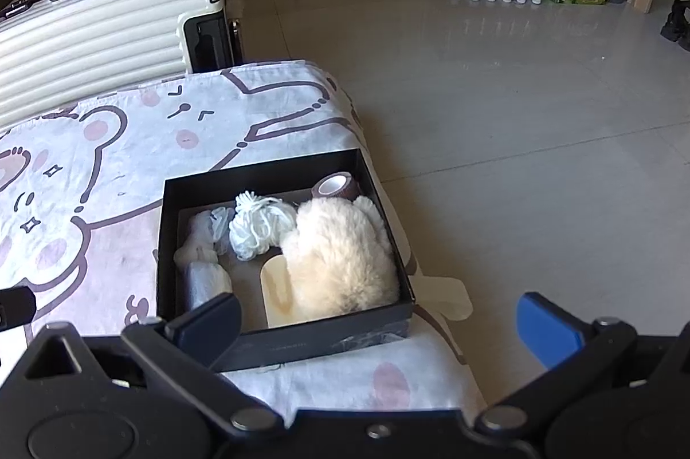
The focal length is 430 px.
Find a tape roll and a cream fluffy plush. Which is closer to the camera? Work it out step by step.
Tape roll: at (337, 185), depth ≈ 42.7 cm
Cream fluffy plush: at (337, 252), depth ≈ 32.4 cm
Comparison: 32.4 < 42.7
Closer: cream fluffy plush
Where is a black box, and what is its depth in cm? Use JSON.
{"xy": [289, 179], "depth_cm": 42.4}
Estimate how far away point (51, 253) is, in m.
0.386
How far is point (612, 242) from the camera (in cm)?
65.2
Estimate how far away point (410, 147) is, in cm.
79.8
